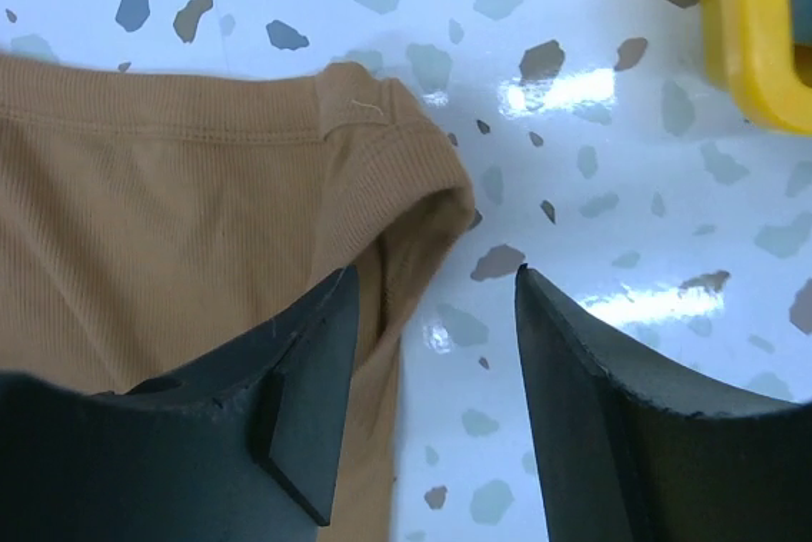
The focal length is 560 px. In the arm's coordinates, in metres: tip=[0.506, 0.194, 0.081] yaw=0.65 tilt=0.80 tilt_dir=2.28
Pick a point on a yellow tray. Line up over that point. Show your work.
Yellow tray: at (786, 87)
Where the gripper would land: (443, 256)
Offset right in the picture: about 0.087 m
Offset up in the picture: about 0.050 m
Picture right, in the arm's axes = (cos(yaw), sin(yaw)) = (cos(0.65), sin(0.65)) = (0.796, 0.605)
Picture up, in the arm's axes = (-sin(yaw), cos(yaw)) = (-0.605, 0.796)
Move = offset right * picture right + offset up * picture up = 0.087 * (0.796, 0.605) + 0.050 * (-0.605, 0.796) = (0.039, 0.092) m
Goal = tip + move = (0.506, 0.194) + (0.039, 0.092) = (0.545, 0.286) m
Distance to move = sqrt(0.039^2 + 0.092^2) = 0.100 m
Lined up to begin with (within 0.02 m)? 0.100 >= 0.02, so no
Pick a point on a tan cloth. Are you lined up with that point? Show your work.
Tan cloth: at (157, 212)
Where the gripper would land: (443, 256)
Offset right in the picture: about -0.108 m
Offset up in the picture: about 0.014 m
Picture right, in the arm's axes = (cos(yaw), sin(yaw)) = (cos(0.65), sin(0.65)) = (0.796, 0.605)
Picture up, in the arm's axes = (-sin(yaw), cos(yaw)) = (-0.605, 0.796)
Move = offset right * picture right + offset up * picture up = -0.108 * (0.796, 0.605) + 0.014 * (-0.605, 0.796) = (-0.094, -0.054) m
Goal = tip + move = (0.506, 0.194) + (-0.094, -0.054) = (0.412, 0.140) m
Distance to move = sqrt((-0.094)^2 + (-0.054)^2) = 0.108 m
Lined up (within 0.02 m)? 0.108 >= 0.02, so no
